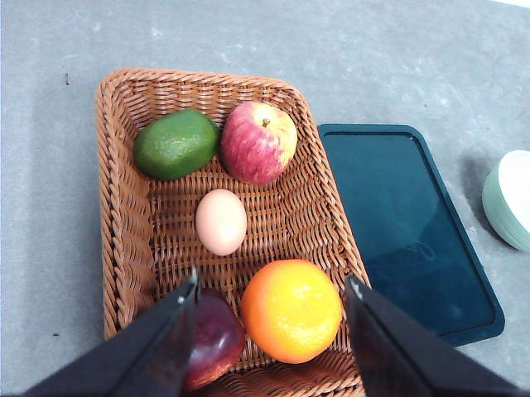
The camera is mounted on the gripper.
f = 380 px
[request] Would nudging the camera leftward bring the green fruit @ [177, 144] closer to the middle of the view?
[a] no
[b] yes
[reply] [b] yes
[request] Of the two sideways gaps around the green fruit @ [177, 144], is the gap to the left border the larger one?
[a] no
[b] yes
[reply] [a] no
